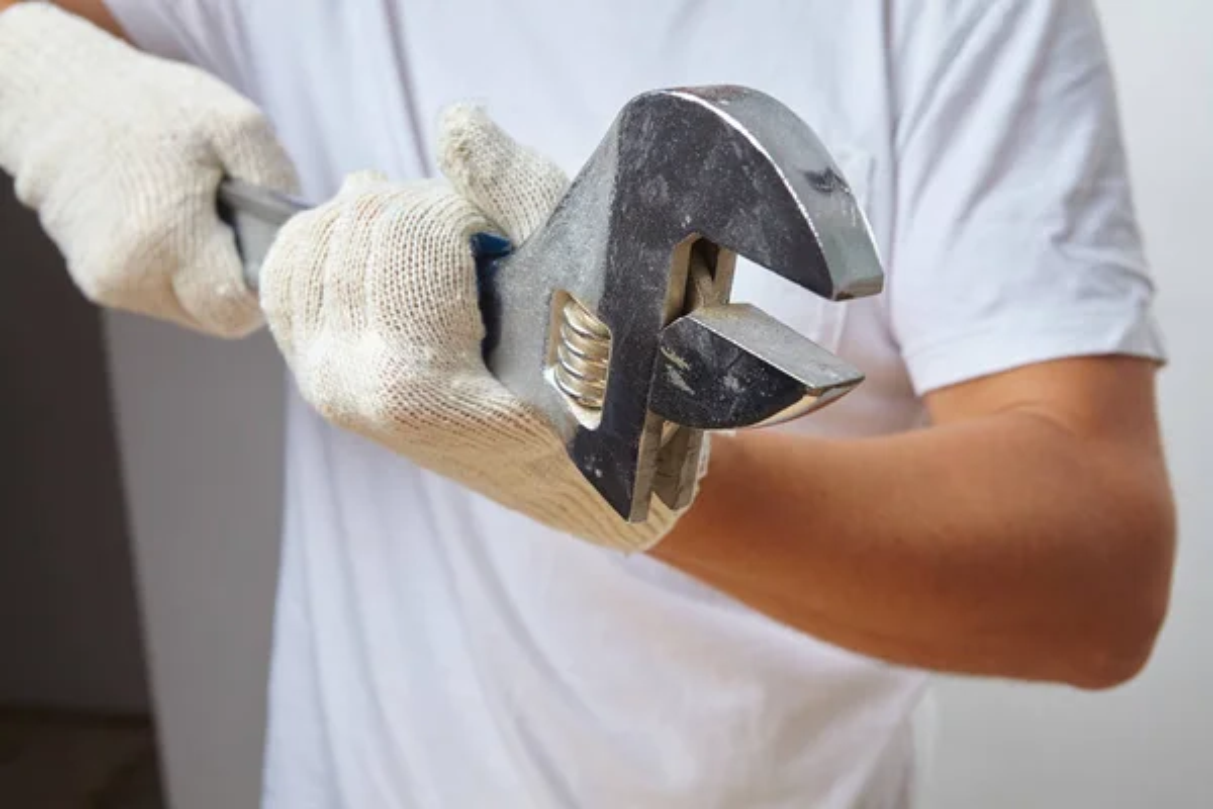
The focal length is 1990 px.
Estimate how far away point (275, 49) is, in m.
0.832
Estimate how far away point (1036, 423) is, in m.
0.701
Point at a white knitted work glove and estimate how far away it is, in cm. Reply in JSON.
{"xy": [431, 330], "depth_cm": 58.3}
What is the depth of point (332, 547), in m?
0.851
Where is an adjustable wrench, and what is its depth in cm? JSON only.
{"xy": [658, 286], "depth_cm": 51.6}
